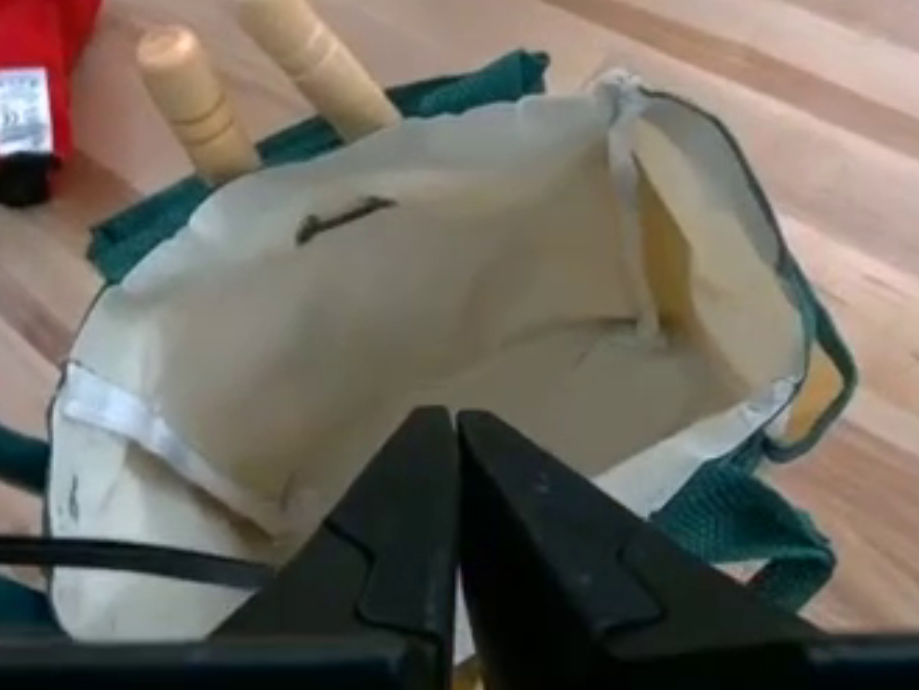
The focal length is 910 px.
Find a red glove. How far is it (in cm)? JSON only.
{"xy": [1, 18], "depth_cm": 43.7}
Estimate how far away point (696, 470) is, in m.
0.192
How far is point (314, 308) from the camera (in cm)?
28.8
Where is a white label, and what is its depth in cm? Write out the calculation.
Location: (18, 85)
Endpoints: (16, 71), (23, 152)
Size in the image = sqrt((23 - 16)^2 + (152 - 71)^2) = 81 px
True size ≈ 3.7 cm
Depth = focal length * true size / size in the image = 910 * 3.7 / 81 = 41.6 cm
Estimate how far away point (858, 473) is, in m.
0.304
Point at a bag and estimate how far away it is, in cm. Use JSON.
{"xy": [515, 261], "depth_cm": 30.4}
